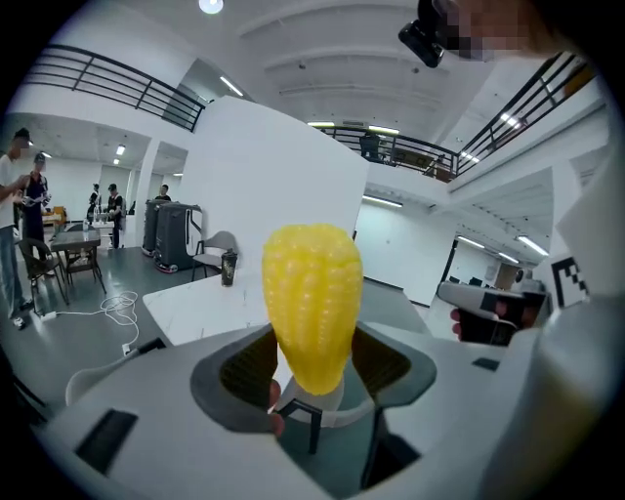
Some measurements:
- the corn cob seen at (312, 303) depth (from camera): 69 mm
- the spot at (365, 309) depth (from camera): 2388 mm
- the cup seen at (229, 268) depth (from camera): 709 mm
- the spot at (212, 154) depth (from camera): 2182 mm
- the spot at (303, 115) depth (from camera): 5312 mm
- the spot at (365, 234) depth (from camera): 3962 mm
